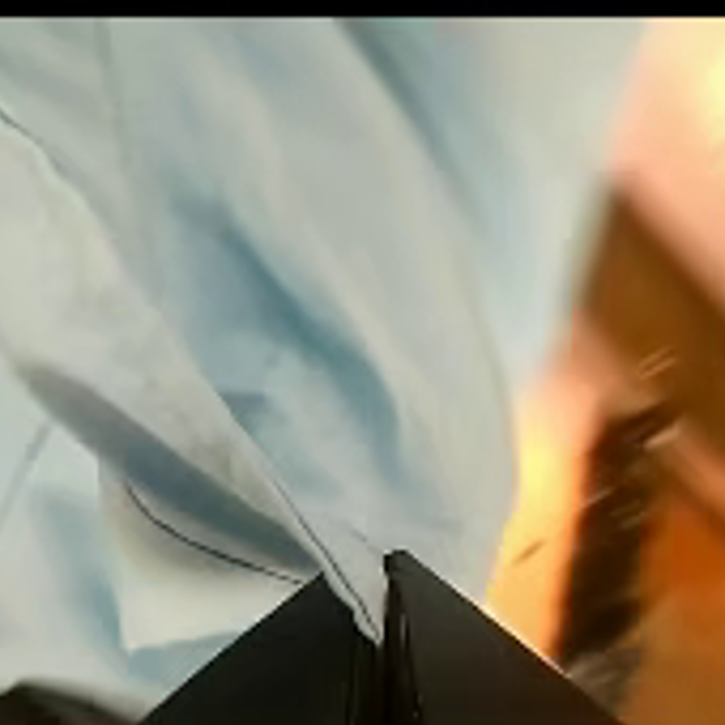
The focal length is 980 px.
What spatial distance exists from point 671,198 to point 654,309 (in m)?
0.033

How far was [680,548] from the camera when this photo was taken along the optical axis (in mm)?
332

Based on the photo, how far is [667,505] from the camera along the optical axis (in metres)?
0.327

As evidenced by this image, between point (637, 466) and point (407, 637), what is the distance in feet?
0.706

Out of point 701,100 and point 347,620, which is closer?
point 347,620

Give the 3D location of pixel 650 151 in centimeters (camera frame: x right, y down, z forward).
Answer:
(8.2, -6.0, 28.9)

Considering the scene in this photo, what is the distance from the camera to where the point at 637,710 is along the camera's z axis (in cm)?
34.8

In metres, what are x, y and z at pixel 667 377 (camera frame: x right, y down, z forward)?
(0.095, 0.005, 0.313)

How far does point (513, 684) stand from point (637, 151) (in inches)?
8.31

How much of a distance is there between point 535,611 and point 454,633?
21.8 centimetres

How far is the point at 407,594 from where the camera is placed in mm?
140

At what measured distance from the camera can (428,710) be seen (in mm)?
109

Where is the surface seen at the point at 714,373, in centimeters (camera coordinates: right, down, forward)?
(11.0, 0.4, 31.4)

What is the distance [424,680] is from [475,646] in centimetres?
1.1

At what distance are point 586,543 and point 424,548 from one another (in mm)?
60

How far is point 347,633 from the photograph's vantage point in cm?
12.7

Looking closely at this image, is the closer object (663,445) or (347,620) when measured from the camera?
(347,620)

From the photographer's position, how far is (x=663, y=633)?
34.1 cm

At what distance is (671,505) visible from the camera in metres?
0.327

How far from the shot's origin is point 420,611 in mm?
134
